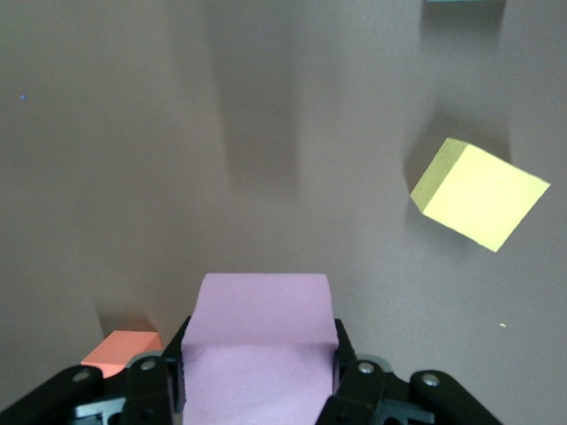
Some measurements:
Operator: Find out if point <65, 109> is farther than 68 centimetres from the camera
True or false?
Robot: False.
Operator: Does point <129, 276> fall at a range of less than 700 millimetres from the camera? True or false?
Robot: True.
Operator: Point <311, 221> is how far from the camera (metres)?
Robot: About 0.338 metres from the camera.
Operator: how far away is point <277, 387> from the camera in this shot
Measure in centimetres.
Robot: Close to 12.5 centimetres.
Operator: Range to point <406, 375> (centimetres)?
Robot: 36.8 centimetres, roughly.
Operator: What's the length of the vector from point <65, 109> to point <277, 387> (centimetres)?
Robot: The distance is about 36.2 centimetres.
